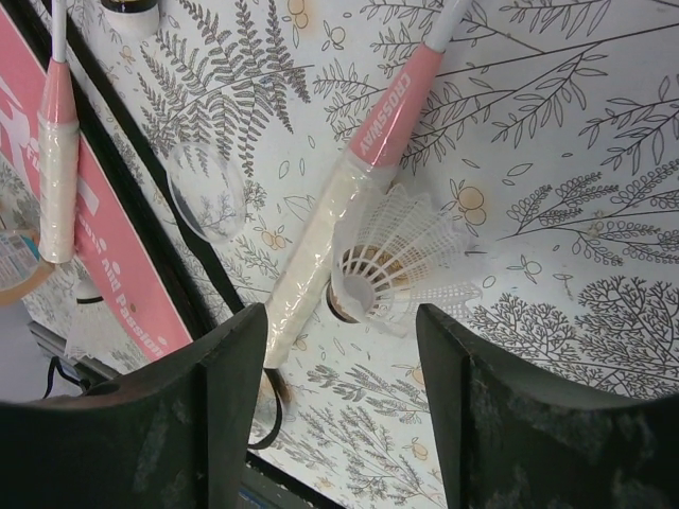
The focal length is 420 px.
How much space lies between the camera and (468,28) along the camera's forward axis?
0.140 meters

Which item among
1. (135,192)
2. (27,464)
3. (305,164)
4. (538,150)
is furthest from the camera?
(135,192)

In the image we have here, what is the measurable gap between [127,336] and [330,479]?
291 millimetres

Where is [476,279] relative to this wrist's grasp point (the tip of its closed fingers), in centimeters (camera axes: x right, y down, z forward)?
(5.9, -1.1, 3.1)

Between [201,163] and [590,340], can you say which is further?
[201,163]

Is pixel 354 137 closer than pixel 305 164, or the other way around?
pixel 354 137

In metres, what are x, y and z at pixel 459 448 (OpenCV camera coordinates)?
(0.026, 0.042, 0.092)

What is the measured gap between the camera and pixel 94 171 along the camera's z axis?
0.319 metres

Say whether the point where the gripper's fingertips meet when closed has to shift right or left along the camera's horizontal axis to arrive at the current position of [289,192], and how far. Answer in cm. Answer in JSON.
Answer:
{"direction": "left", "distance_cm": 2.8}

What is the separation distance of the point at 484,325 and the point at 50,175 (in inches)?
12.99

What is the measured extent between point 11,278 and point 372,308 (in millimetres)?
500

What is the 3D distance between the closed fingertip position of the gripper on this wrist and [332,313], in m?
0.097

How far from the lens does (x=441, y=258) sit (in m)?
0.185

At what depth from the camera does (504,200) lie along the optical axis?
0.159 meters

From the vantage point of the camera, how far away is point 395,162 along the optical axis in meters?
0.163

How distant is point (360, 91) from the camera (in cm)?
17.4

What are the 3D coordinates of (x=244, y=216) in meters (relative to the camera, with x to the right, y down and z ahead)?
(-0.061, -0.026, 0.255)

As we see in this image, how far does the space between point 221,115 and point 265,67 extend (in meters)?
0.046

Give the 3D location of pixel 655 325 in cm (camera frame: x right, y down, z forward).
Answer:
(11.1, 2.3, 14.6)

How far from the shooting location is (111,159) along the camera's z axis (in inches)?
12.20

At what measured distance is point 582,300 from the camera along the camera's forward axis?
15.7 centimetres

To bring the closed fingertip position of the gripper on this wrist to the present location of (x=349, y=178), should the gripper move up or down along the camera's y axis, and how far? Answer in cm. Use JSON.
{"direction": "up", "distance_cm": 5.2}

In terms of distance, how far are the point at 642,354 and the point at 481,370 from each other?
109mm

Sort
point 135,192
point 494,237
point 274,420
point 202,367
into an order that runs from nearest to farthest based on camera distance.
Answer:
point 202,367, point 494,237, point 135,192, point 274,420

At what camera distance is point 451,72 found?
0.149 metres

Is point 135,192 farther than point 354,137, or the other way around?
point 135,192

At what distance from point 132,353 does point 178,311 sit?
0.724ft
